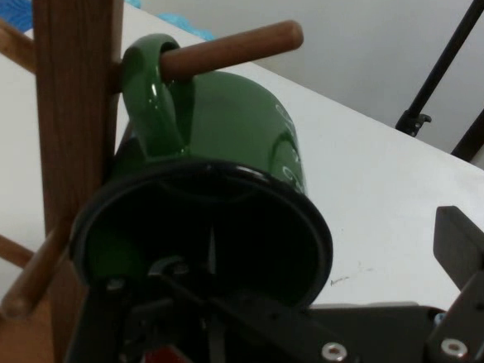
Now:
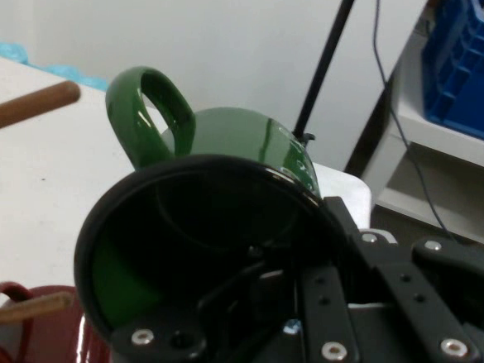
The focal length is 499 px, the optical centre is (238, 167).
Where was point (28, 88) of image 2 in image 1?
[143, 34]
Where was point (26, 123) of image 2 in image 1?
hidden
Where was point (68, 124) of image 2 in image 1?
hidden
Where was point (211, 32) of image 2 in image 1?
out of view
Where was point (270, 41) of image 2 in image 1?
[391, 9]
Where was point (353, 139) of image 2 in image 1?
[466, 126]
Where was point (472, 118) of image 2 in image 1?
out of view
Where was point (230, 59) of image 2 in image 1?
[342, 24]
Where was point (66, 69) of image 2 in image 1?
[178, 20]
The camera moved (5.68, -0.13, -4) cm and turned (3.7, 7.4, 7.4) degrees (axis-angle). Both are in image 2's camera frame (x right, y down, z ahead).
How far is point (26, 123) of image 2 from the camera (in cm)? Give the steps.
Same point in image 1: hidden, so can't triangulate
Estimated depth ≈ 61.8 cm
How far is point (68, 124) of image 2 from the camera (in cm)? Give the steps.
Same point in image 1: hidden, so can't triangulate
Estimated depth ≈ 63.4 cm
